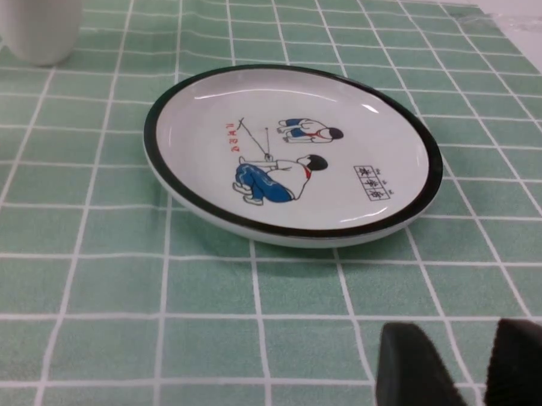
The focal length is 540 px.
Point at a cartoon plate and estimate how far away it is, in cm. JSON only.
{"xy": [290, 153], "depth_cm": 37.2}
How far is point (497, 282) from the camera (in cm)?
31.2
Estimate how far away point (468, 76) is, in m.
0.50
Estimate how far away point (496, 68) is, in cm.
51.5
